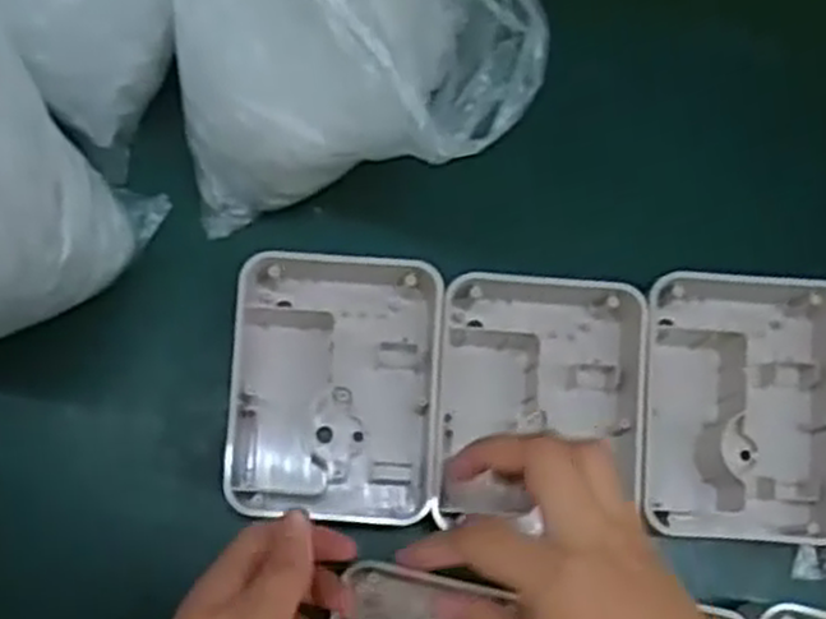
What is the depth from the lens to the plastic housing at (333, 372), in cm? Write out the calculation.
Edge pixels: (333, 256), (333, 523)
Physical size across the line of sight ≈ 13.3 cm
Size in pixels = 523 - 256 = 267 px
Focal length ≈ 970 px
Distance from the camera = focal length × physical size / size in pixels = 970 × 13.3 / 267 = 48.3 cm
